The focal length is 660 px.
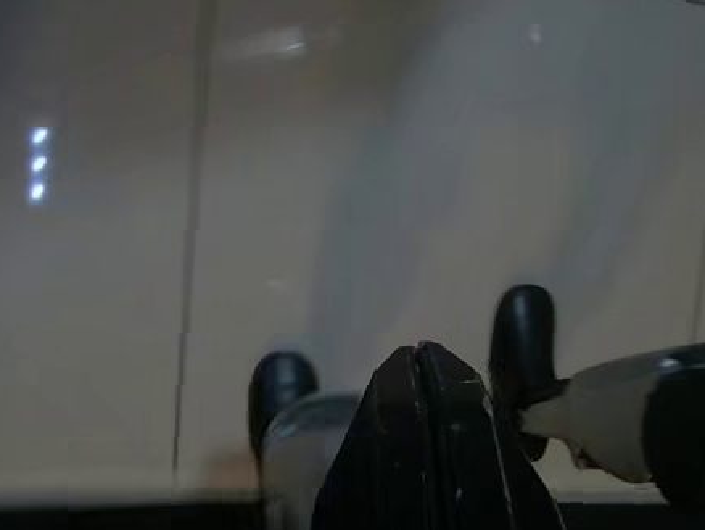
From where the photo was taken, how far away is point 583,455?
1.521ft

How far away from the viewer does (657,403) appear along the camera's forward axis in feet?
1.158

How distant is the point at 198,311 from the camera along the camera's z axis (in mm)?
616

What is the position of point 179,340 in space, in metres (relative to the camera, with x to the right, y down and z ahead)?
(-0.160, 0.071, 0.615)

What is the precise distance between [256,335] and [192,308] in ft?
0.213

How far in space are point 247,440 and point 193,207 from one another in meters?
0.229

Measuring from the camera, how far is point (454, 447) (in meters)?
0.075

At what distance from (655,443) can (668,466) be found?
0.57 inches

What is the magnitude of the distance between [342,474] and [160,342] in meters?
0.563

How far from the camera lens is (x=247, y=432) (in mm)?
641

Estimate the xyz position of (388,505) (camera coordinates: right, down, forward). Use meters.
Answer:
(0.004, 0.026, 0.069)

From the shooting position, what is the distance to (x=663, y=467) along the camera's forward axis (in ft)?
1.114

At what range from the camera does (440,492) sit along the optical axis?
2.78 inches

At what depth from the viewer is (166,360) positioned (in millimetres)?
613

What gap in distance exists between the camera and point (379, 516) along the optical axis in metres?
0.068

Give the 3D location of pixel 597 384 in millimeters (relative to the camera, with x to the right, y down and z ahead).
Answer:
(170, 82, 442)
